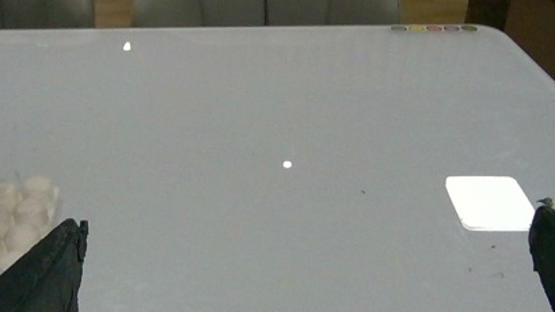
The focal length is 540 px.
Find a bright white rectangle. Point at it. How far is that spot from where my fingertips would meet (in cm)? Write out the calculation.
Where the fingertips would meet: pixel (283, 225), depth ≈ 10.0 cm
Bright white rectangle: pixel (489, 202), depth ≈ 50.8 cm
Ahead = object depth - fingertip depth = 50.8 - 10.0 = 40.8 cm
Right of the fingertips ≈ 22.7 cm
Down from the fingertips ≈ 7.1 cm
Total distance = sqrt(ahead^2 + right^2 + down^2) = sqrt(40.8^2 + 22.7^2 + 7.1^2) = 47.2 cm
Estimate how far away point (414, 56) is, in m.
0.796
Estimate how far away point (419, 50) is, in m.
0.814
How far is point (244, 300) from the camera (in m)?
0.411
